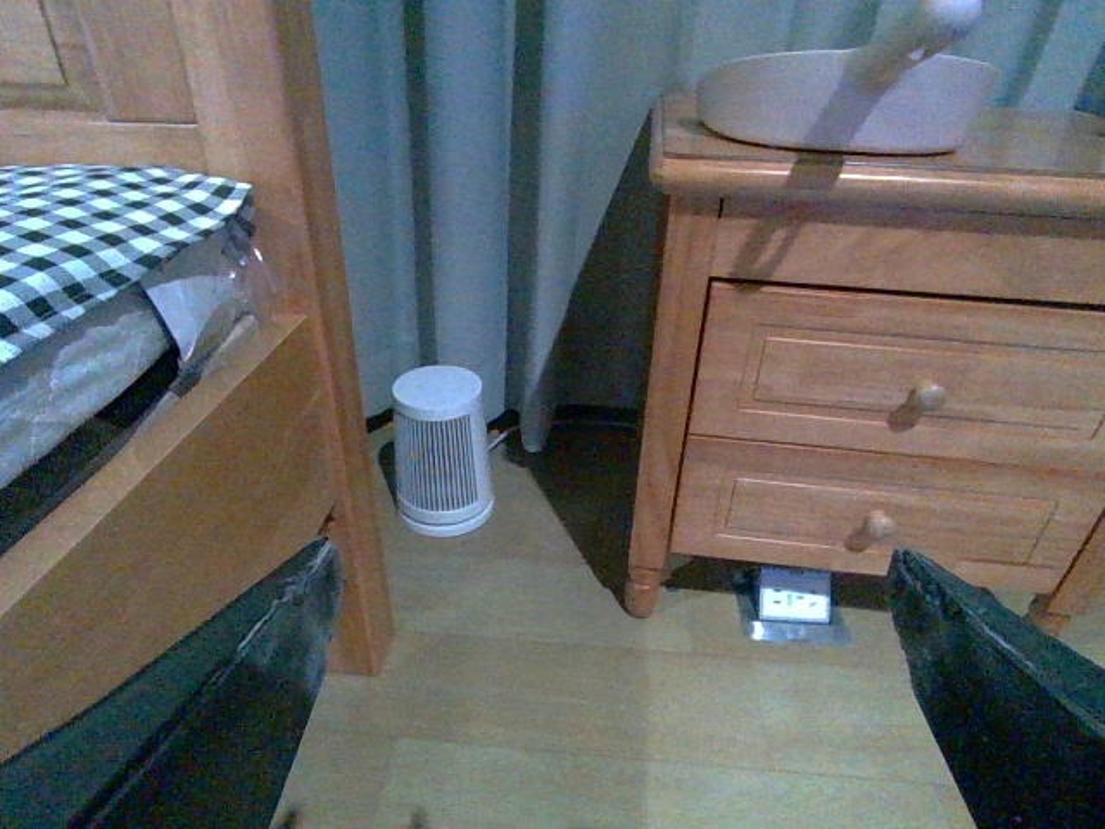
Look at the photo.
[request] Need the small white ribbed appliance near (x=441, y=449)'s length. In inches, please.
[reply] around 8.4 in
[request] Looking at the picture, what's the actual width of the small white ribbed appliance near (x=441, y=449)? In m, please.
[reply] around 0.116 m
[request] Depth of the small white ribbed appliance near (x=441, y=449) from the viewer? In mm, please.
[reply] around 832 mm
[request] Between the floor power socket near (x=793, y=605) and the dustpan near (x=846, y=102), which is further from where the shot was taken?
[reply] the floor power socket
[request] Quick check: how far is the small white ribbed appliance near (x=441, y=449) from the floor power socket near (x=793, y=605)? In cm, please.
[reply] around 43.5 cm
